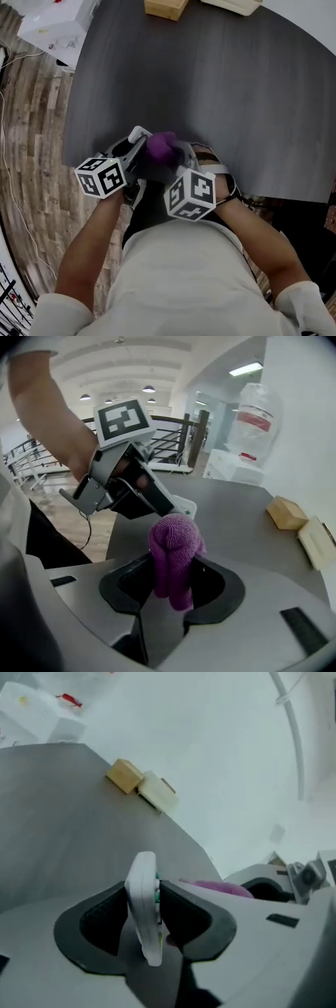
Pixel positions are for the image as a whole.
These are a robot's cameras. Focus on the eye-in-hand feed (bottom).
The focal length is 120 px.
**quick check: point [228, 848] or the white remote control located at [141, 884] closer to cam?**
white remote control located at [141, 884]

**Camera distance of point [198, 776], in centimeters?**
70.5

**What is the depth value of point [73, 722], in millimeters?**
238

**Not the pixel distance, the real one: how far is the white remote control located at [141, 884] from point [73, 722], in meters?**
0.547

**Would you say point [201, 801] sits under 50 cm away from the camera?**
no

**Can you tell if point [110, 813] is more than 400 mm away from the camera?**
no

